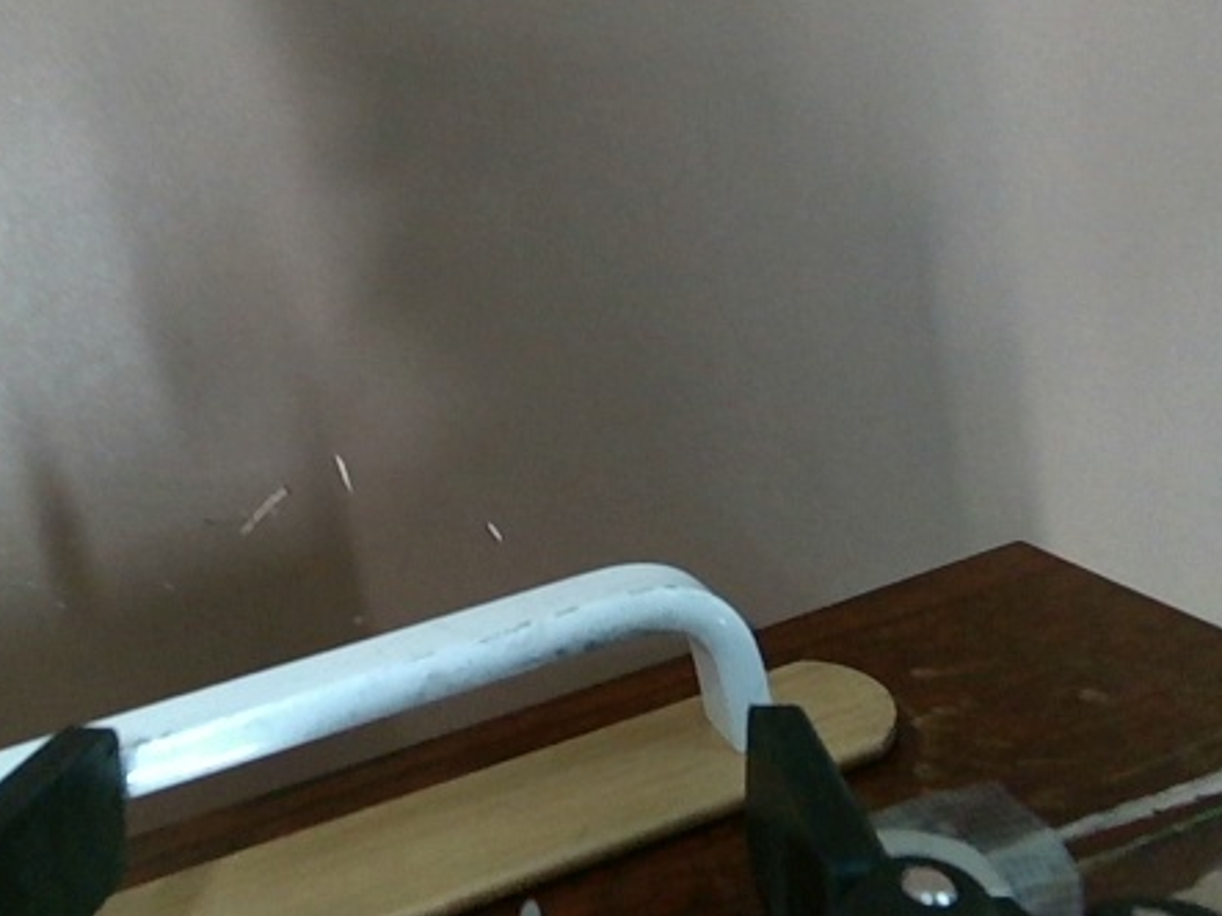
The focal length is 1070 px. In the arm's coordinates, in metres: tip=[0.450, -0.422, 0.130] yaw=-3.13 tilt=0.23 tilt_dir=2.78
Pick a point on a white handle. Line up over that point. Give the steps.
White handle: at (205, 732)
Going straight down, the gripper lands at: (355, 473)
Offset right in the picture ≈ -0.033 m
Offset up in the picture ≈ 0.008 m, ignoring height (the point only appears below the landing spot because of the viewpoint)
Picture right, in the arm's axes = (cos(yaw), sin(yaw)) = (cos(-3.13), sin(-3.13)) = (-1.000, -0.012)
Picture up, in the arm's axes = (-sin(yaw), cos(yaw)) = (0.012, -1.000)
Move = offset right × picture right + offset up × picture up = -0.033 × (-1.000, -0.012) + 0.008 × (0.012, -1.000) = (0.033, -0.008) m
New position = tip + move = (0.450, -0.422) + (0.033, -0.008) = (0.483, -0.430) m
Distance to move = √(0.033² + (-0.008)²) = 0.034 m
Lined up already (within 0.02 m)? 0.034 ≥ 0.02, so no
